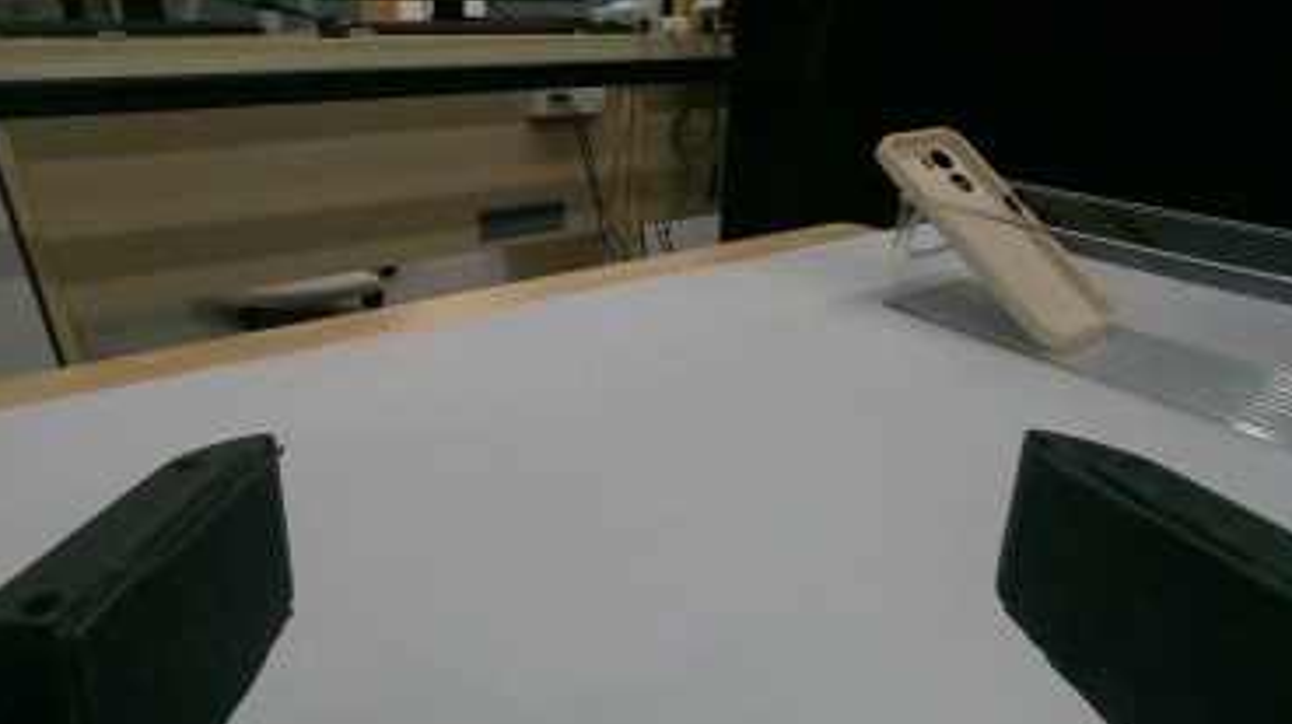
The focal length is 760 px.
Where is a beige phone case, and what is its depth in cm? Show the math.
Position in the image: (996, 239)
Opposite edges: (900, 133), (1086, 337)
Apparent span = √((1086 - 900)² + (337 - 133)²) = 276 px
Real span ≈ 17.2 cm
Distance from the camera = focal length · real span / apparent span = 760 · 17.2 / 276 = 47.4 cm
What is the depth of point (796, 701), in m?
0.214
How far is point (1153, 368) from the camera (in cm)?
41.4
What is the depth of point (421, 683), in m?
0.219
